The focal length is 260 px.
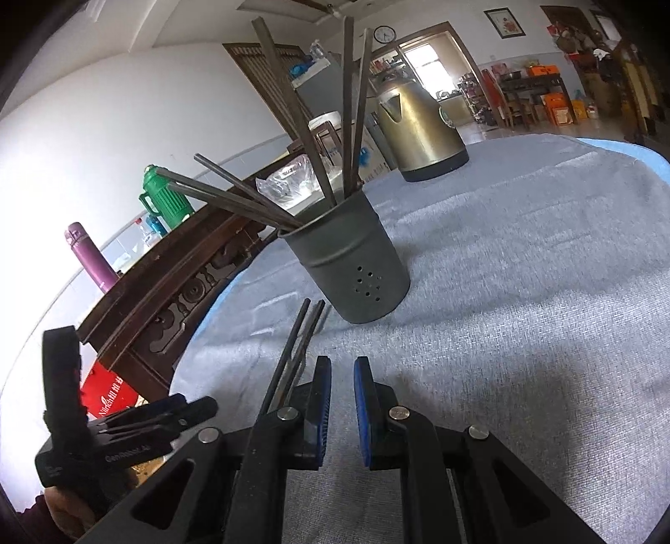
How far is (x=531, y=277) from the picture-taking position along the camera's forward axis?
0.494 feet

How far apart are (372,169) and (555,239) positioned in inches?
87.36

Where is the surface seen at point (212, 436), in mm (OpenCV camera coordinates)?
(-37, 48, 59)

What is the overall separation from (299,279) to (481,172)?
34.6 centimetres

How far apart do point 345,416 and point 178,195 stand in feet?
3.275

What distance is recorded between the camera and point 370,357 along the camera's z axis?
0.589 ft

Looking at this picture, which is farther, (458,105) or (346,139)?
(458,105)

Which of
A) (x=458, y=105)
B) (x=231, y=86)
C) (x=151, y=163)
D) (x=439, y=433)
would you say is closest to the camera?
(x=439, y=433)

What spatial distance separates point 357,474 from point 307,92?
3.273 meters

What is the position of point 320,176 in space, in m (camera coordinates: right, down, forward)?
(-0.010, -0.062, 0.159)

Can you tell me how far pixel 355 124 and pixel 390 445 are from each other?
17.7 cm

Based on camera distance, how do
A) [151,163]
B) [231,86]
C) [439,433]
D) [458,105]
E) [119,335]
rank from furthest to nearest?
[458,105] > [231,86] > [151,163] > [119,335] > [439,433]

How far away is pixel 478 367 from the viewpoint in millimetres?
126

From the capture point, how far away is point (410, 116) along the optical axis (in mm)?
402

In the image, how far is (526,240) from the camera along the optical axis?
181mm

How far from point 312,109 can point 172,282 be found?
286.9 cm

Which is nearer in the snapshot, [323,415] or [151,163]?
[323,415]

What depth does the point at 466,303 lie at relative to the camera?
6.74 inches

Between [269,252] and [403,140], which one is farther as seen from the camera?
[269,252]

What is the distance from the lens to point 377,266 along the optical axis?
0.197 meters

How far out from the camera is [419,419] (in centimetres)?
7.1

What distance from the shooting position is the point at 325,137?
153.5 centimetres

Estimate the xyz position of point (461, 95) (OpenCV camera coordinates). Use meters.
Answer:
(2.323, -3.393, 3.601)
